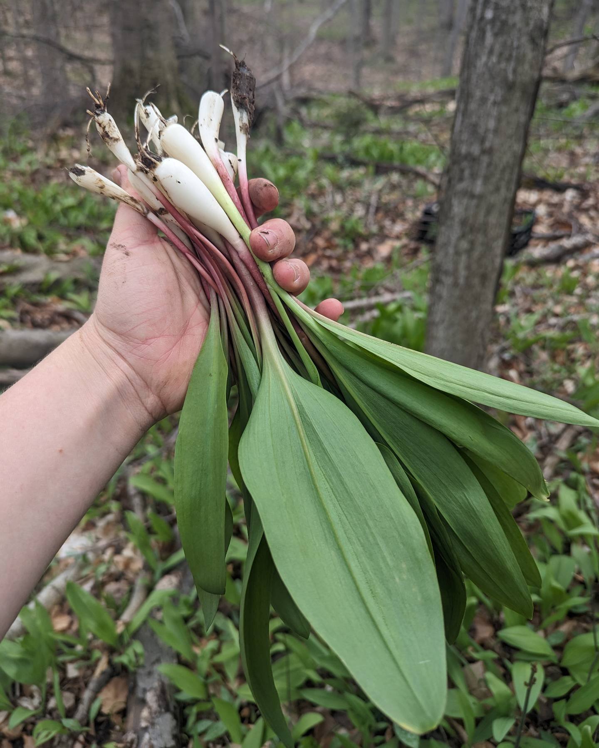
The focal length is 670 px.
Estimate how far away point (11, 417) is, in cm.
36.4
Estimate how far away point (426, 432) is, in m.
0.32
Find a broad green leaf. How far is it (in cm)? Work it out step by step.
Pixel: (347, 542)
Edge pixels: (266, 354), (431, 728)
Apparent size = √((431 − 266)² + (728 − 354)²) = 409 px
Real size ≈ 17.1 cm
Distance from the camera = focal length × real size ÷ apparent size = 670 × 17.1 ÷ 409 = 28.0 cm
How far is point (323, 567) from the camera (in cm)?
27.2
